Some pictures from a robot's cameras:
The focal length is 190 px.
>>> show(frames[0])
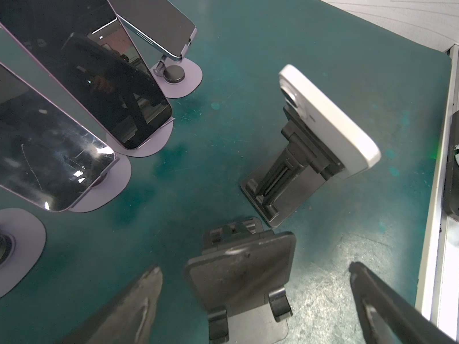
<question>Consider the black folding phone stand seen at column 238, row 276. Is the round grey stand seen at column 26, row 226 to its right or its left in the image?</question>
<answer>Left.</answer>
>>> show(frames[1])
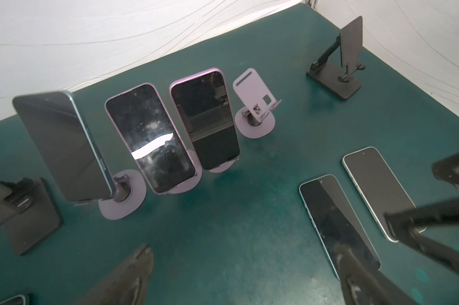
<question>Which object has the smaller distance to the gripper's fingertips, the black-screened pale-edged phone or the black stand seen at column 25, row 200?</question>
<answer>The black-screened pale-edged phone.</answer>
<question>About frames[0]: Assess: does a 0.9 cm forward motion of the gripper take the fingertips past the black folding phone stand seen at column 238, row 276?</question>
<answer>No.</answer>
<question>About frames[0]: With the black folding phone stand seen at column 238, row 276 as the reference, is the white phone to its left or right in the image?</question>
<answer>Right.</answer>
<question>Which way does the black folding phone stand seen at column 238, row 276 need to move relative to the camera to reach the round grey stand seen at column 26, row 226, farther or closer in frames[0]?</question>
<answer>Farther.</answer>
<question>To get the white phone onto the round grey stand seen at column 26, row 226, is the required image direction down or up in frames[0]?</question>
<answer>Down.</answer>
